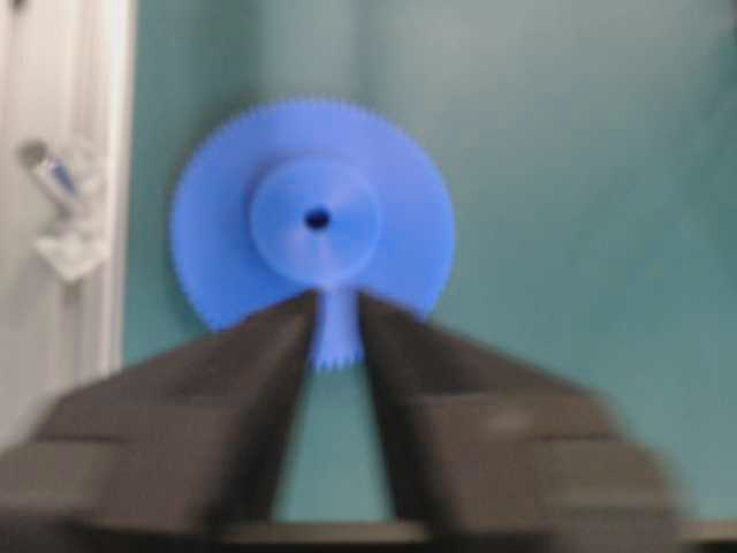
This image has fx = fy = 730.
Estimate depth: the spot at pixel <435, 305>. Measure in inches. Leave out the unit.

12.6

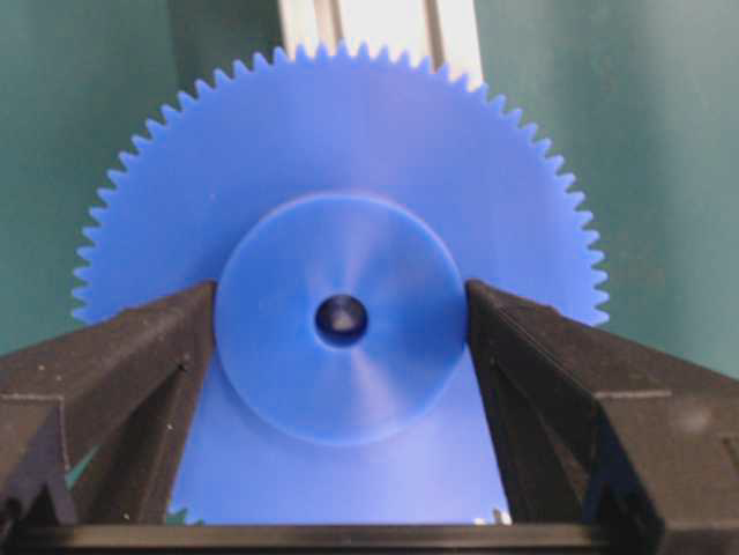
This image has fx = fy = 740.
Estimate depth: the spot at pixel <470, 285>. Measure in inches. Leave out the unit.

6.3

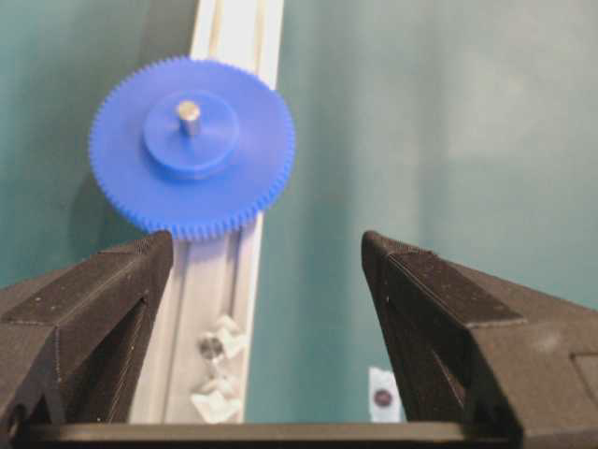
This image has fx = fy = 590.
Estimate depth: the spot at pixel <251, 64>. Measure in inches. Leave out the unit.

16.9

